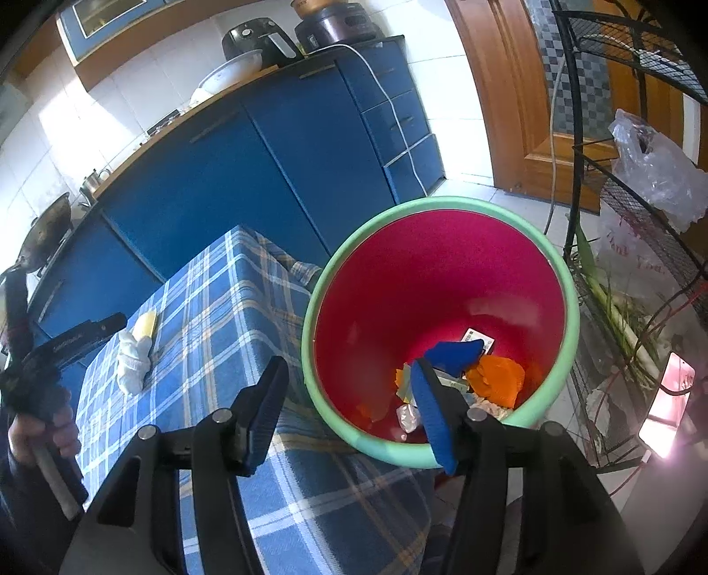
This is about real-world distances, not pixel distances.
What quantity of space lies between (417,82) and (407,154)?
368 millimetres

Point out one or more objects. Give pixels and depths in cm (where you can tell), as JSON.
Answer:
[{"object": "wad", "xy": [132, 363], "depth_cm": 24.6}, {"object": "green bin", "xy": [443, 204], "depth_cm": 25.9}, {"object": "plastic bag", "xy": [655, 168]}, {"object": "black wire rack", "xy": [629, 221]}]

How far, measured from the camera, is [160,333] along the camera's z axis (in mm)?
313

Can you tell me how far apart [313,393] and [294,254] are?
2.346ft

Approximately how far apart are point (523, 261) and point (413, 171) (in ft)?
3.320

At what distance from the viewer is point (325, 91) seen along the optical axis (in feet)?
2.296

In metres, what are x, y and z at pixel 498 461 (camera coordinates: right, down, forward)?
(0.038, 0.044, 0.053)

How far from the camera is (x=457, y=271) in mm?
319

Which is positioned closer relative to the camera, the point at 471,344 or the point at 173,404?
the point at 173,404

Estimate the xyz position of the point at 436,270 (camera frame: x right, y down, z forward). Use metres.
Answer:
(0.106, -0.027, 0.326)

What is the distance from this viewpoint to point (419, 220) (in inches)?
11.04

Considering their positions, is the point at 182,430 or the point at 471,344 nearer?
the point at 182,430

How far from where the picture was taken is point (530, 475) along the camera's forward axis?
5.1cm

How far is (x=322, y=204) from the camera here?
2.852 ft

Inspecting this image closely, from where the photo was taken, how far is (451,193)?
1179 millimetres

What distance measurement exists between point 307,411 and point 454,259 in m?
0.231

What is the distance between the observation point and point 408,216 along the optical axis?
28.0 cm

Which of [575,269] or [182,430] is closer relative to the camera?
[182,430]
